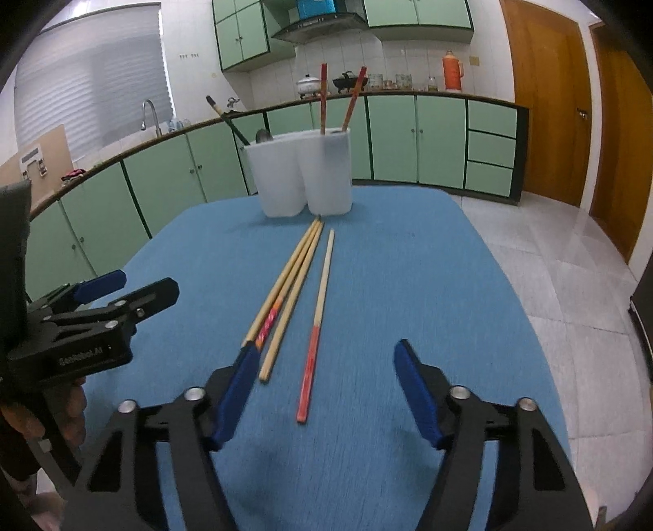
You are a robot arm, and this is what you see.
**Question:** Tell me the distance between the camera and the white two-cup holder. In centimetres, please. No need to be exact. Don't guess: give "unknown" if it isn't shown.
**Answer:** 34 centimetres

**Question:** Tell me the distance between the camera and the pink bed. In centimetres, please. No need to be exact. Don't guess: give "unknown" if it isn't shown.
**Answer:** unknown

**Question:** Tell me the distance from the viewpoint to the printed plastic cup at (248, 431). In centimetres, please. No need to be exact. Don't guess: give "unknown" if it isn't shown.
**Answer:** unknown

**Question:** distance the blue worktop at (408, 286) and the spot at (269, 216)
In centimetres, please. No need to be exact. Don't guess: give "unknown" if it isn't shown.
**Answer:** 26 centimetres

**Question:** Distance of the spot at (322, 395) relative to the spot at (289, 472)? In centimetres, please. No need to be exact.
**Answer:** 6 centimetres

